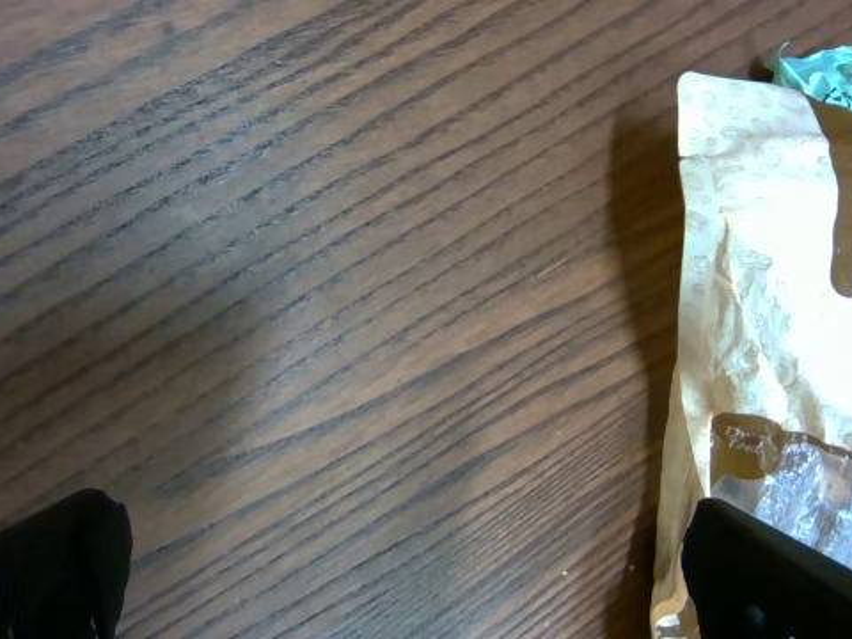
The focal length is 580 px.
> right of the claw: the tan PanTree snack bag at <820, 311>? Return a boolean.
true
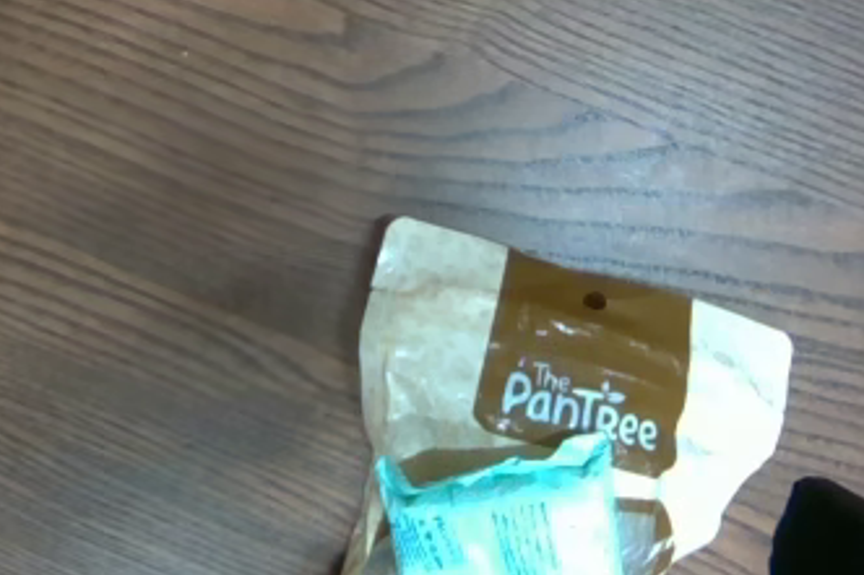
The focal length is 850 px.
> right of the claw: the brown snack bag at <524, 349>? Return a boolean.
true
